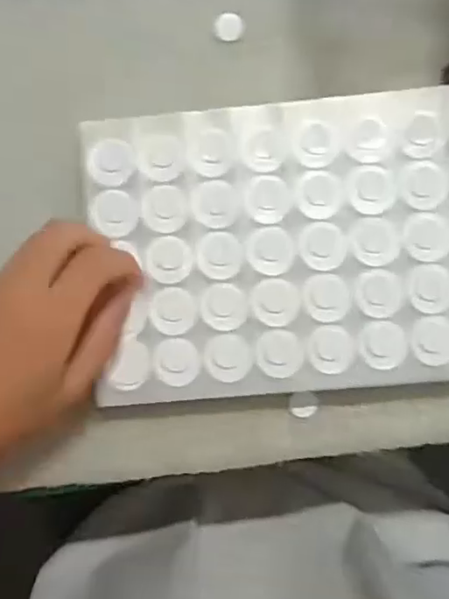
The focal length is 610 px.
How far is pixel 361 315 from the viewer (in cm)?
34.0

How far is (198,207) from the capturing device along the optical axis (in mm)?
350

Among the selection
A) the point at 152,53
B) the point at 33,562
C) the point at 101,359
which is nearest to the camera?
the point at 101,359

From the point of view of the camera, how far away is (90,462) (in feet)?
1.18

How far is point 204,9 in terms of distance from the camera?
0.39m

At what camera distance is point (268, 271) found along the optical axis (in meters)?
0.34

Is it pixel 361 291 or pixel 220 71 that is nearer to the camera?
pixel 361 291

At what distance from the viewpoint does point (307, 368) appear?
1.120ft

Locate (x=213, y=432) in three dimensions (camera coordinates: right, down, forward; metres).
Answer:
(-0.006, 0.081, 0.362)

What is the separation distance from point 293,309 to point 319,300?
1.5 cm

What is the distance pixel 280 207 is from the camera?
34.5 cm

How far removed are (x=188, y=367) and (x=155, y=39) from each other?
0.21m

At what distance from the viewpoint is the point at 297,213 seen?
34.5 cm

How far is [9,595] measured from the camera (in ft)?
1.48

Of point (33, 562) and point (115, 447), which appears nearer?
point (115, 447)

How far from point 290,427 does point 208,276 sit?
4.23 inches

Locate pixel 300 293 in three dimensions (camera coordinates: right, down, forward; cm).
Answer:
(4.3, -0.2, 34.2)

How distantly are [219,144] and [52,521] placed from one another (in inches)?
13.20

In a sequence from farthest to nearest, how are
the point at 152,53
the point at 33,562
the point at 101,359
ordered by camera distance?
the point at 33,562 > the point at 152,53 > the point at 101,359

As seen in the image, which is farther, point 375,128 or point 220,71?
point 220,71

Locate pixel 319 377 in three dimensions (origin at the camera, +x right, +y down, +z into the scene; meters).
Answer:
(0.055, 0.046, 0.342)

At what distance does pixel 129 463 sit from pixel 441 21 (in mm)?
312

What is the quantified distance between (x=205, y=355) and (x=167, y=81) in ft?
0.61
